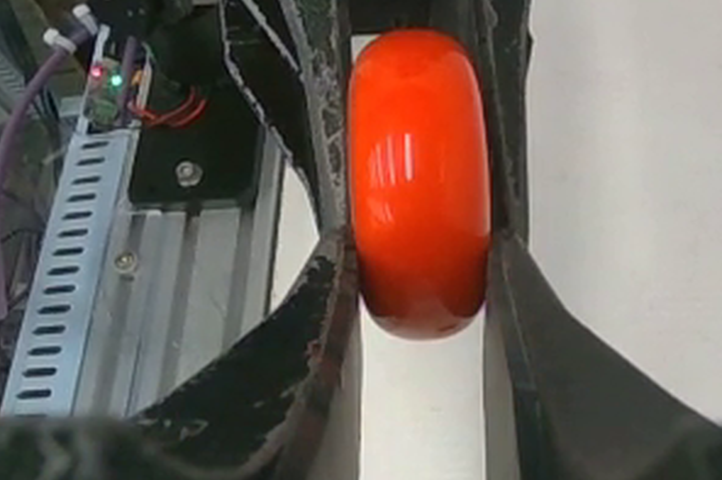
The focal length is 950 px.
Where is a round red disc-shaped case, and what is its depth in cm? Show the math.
Position in the image: (415, 103)
Endpoints: (419, 30), (419, 337)
Apparent size = 337 − 30 = 307 px
Physical size ≈ 4.6 cm
Depth = focal length × physical size / apparent size = 950 × 4.6 / 307 = 14.2 cm
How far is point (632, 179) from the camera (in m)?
0.47
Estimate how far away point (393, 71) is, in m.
0.14
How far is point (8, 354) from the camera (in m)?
0.49
